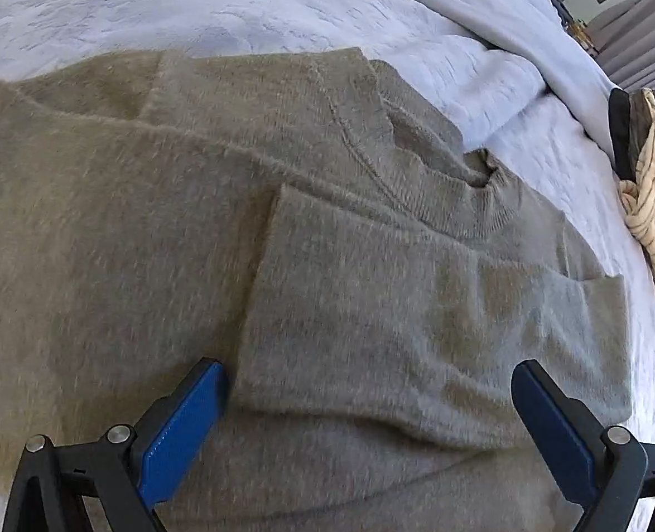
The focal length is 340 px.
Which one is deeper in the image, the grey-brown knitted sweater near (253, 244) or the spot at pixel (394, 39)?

The spot at pixel (394, 39).

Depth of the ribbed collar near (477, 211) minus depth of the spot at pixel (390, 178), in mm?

Roughly 32mm.

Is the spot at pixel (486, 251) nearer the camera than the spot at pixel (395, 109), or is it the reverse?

The spot at pixel (395, 109).

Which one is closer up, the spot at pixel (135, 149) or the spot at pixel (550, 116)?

The spot at pixel (135, 149).

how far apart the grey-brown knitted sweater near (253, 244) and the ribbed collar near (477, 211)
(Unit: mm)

Roughly 139mm.

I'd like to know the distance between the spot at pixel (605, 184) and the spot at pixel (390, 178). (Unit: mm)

Roughly 467mm.

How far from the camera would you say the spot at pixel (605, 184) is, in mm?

Roughly 394mm.

